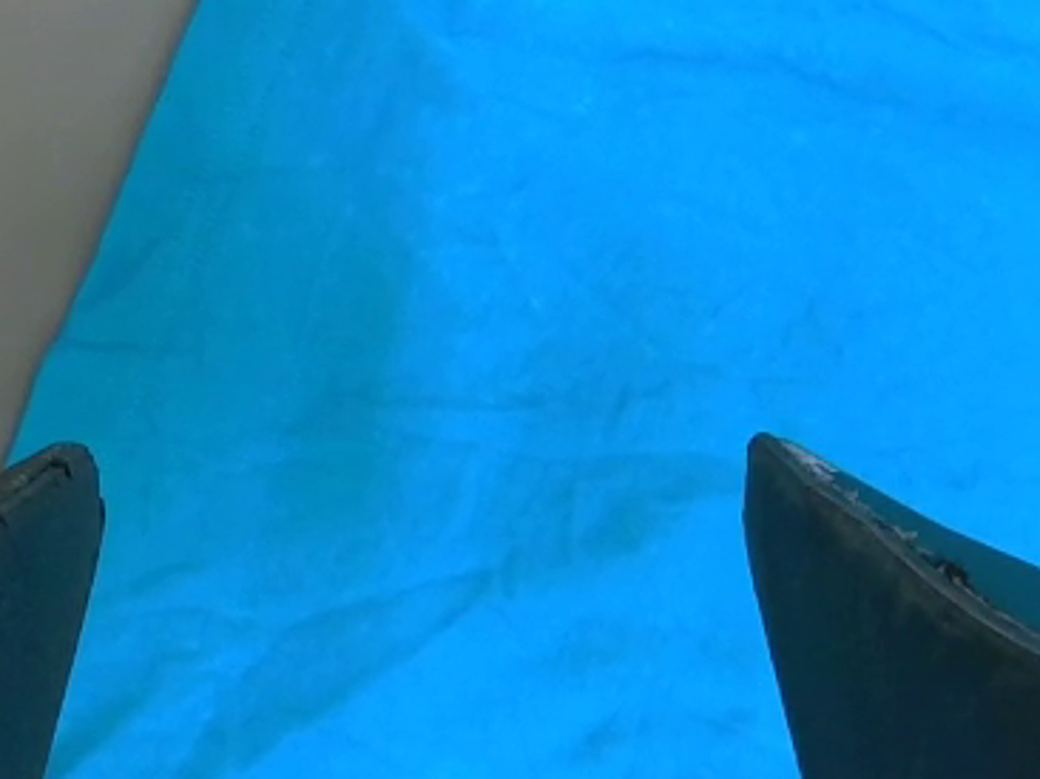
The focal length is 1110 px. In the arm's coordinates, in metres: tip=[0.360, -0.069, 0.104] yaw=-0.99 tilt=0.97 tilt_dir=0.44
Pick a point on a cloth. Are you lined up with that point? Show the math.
Cloth: pixel (720, 41)
Spot straight below the gripper: (350, 453)
Offset right in the image ~ 0.083 m
Offset up in the image ~ 0.089 m
Image right, in the arm's axes = (cos(yaw), sin(yaw)) = (cos(-0.99), sin(-0.99)) = (0.549, -0.836)
Image up, in the arm's axes = (-sin(yaw), cos(yaw)) = (0.836, 0.549)
Move = offset right * image right + offset up * image up = 0.083 * (0.549, -0.836) + 0.089 * (0.836, 0.549) = (0.120, -0.021) m
Goal = tip + move = (0.360, -0.069) + (0.120, -0.021) = (0.480, -0.090) m
Length of the move = sqrt(0.120**2 + (-0.021)**2) = 0.122 m
Lined up (within 0.02 m)? 0.122 >= 0.02, so no
